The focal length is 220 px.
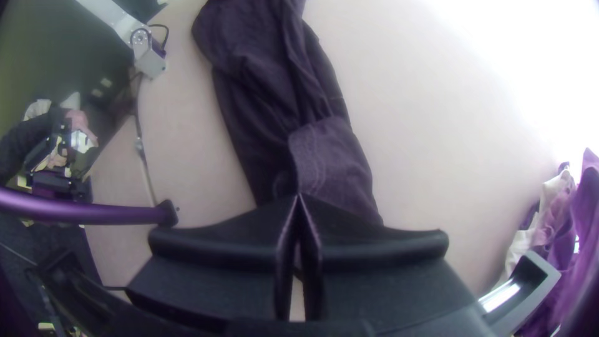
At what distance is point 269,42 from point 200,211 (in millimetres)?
289

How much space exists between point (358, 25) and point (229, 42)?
0.227 metres

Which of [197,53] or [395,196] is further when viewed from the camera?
[197,53]

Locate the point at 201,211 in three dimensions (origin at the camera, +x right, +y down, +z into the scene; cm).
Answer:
(-15.1, 10.6, 29.4)

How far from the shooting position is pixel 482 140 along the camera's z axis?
242mm

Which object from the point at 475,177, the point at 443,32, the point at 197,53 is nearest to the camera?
the point at 475,177

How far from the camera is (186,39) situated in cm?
40.0

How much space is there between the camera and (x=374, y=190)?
10.23 inches

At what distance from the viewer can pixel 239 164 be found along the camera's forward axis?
11.84 inches

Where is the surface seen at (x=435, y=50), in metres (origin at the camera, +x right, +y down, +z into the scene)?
(0.233, -0.159, 0.290)

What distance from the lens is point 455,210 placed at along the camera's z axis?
0.754 feet

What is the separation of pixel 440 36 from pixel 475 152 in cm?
21.6

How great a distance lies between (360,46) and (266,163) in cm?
23.5

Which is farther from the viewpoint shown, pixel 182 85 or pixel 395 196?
pixel 182 85

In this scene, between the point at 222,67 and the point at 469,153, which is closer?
the point at 469,153

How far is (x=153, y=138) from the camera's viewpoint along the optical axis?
1.143ft

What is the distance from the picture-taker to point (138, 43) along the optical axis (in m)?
0.313

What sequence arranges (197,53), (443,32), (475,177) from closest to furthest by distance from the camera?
(475,177) → (443,32) → (197,53)

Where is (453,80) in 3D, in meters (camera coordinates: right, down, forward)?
(0.250, -0.101, 0.273)

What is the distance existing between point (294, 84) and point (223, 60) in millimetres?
134

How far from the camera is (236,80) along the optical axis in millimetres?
304

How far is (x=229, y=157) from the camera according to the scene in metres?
0.306

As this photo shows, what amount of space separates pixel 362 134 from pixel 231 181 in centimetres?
19.6
